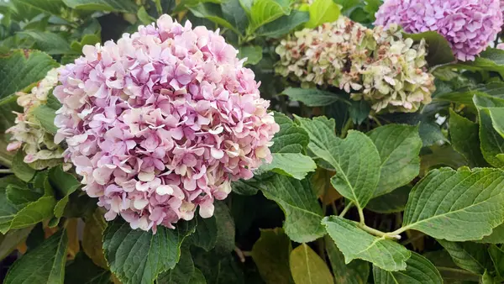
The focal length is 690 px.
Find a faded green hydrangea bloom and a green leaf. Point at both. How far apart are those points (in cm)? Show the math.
Faded green hydrangea bloom: pixel (359, 64), depth: about 63.0 cm
Green leaf: pixel (345, 159), depth: about 56.7 cm
Offset across the image: about 8.7 cm
Depth offset = 63.0 - 56.7 = 6.3 cm
Total distance = sqrt(offset across the image^2 + depth offset^2) = sqrt(8.7^2 + 6.3^2) = 10.7 cm
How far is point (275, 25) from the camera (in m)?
0.68
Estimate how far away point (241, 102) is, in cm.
47.3
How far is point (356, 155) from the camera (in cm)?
56.5
